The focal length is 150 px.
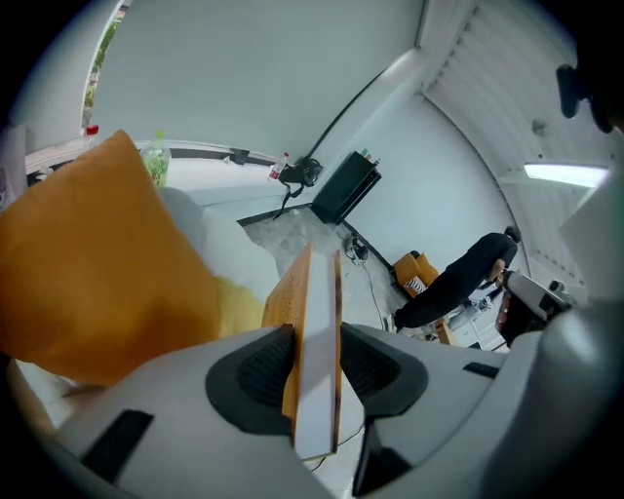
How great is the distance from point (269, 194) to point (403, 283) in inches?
88.55

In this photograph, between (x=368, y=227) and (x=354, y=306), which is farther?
(x=368, y=227)

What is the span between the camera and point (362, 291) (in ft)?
5.14

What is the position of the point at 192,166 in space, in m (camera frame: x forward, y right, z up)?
(0.528, -0.583, 0.410)

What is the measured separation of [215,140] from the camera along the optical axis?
0.56 m

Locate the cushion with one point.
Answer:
(88, 273)

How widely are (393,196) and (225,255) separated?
8.534ft

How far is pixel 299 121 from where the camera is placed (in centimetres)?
90.2

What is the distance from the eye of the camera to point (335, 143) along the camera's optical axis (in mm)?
1383

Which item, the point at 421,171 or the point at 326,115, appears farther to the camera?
the point at 421,171

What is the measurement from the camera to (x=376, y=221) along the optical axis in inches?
99.37

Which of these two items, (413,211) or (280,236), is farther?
(413,211)

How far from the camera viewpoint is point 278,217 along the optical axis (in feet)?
4.80

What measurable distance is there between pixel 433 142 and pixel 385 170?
3.148 feet

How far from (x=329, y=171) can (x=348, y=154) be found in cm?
39.4

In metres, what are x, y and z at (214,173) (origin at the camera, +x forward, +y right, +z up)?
(0.600, -0.498, 0.386)

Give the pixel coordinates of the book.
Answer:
[317, 331]

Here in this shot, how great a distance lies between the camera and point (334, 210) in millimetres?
2045

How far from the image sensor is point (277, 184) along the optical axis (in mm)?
1012
